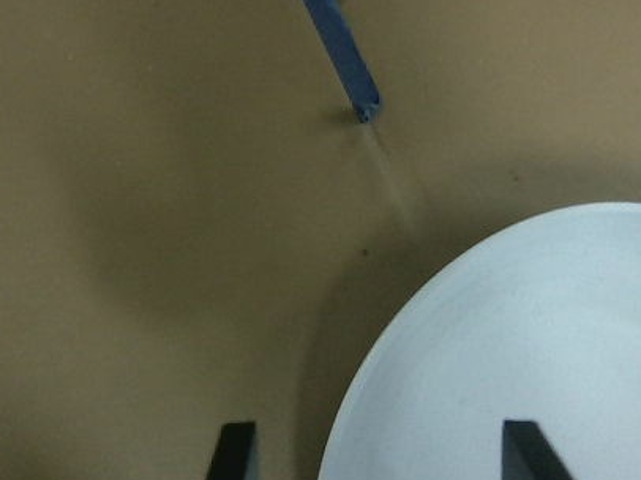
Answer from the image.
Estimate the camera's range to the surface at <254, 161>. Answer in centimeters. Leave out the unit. 22.5
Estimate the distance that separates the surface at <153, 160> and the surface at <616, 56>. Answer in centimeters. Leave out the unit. 16.7
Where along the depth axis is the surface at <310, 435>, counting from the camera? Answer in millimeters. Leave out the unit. 238
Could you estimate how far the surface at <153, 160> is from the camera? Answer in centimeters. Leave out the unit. 21.6
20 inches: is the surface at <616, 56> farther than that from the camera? no
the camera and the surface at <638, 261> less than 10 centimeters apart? no
